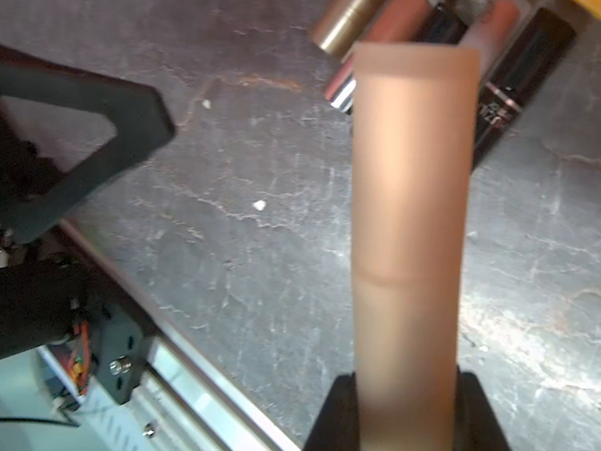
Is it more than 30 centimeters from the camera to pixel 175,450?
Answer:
yes
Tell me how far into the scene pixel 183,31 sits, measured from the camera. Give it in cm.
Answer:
I'd estimate 31.5 centimeters.
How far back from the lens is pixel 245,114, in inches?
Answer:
11.3 inches or so.
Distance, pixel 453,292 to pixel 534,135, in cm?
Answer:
That's roughly 14.0 centimeters.
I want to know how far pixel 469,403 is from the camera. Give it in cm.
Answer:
The depth is 8.1 centimeters.
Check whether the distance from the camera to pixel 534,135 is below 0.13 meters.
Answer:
no
